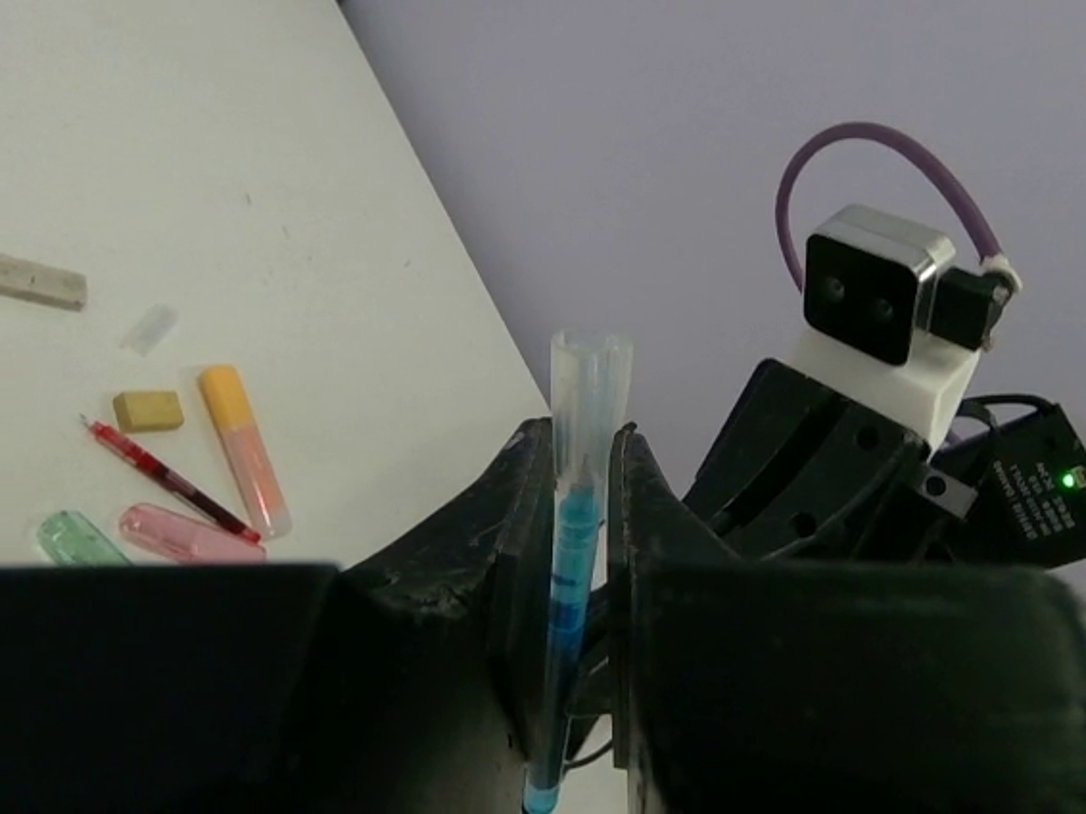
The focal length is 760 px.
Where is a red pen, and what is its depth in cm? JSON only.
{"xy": [146, 463], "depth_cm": 42.5}
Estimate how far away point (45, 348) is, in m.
0.412
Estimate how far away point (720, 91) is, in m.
0.783
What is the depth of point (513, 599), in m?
0.069
